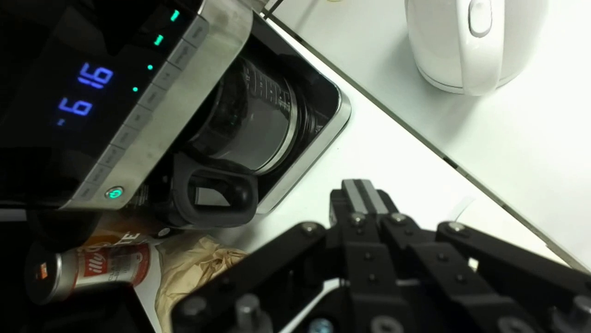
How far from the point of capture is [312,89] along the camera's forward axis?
16.11 inches

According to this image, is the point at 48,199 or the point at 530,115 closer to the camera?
the point at 48,199

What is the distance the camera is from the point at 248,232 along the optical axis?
0.492m

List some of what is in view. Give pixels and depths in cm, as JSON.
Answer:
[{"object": "lit blue clock display", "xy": [87, 90], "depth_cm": 18.4}, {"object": "green-lit power button", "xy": [113, 192], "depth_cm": 24.5}, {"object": "dark carafe", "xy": [249, 120], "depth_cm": 32.4}]

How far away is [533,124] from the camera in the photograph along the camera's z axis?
0.468 metres

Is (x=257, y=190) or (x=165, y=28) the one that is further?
(x=257, y=190)

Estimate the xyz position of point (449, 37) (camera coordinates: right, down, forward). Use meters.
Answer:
(0.176, -0.148, 0.387)

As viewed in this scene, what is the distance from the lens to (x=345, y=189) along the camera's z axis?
0.528 ft

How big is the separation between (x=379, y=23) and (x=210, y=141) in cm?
42.9

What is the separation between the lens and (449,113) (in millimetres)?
519

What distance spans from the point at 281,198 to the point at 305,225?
0.339m

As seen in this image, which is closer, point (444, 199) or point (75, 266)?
point (444, 199)

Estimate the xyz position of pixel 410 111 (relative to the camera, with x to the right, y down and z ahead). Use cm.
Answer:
(18.5, -9.0, 54.7)

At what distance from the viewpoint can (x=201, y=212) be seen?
0.320m

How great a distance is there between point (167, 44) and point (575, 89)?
51.7 centimetres

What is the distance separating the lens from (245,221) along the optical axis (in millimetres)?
385

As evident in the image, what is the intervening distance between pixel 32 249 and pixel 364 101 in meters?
0.510

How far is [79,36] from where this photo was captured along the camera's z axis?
0.164 meters
